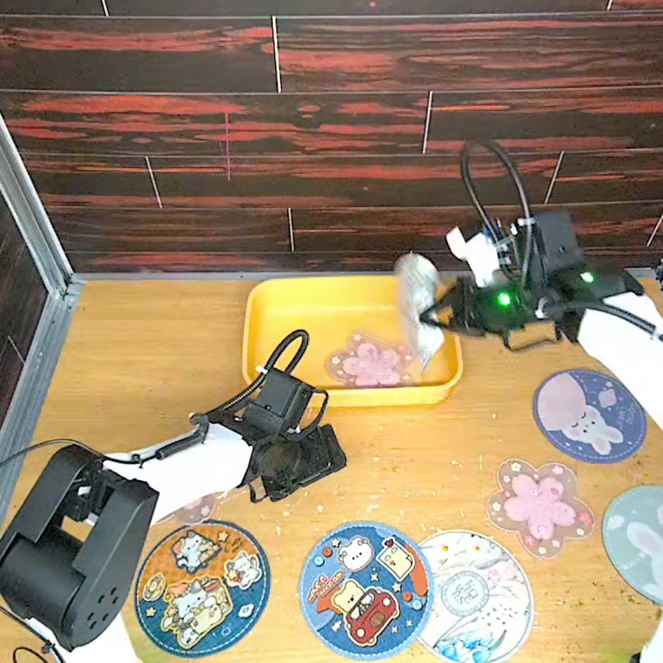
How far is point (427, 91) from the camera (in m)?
0.945
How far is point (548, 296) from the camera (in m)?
0.638
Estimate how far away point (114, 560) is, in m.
0.469
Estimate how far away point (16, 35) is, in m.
0.891
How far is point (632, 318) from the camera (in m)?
0.576
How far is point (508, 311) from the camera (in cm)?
73.3
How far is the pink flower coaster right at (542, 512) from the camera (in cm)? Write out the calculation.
Physical span ≈ 14.0 cm
Endpoints: (538, 559), (545, 465)
Apparent span = √((545 - 538)² + (559 - 465)²) = 94 px
Focal length ≈ 640 px
Depth = focal length × physical span / apparent span = 640 × 14.0 / 94 = 95.3 cm
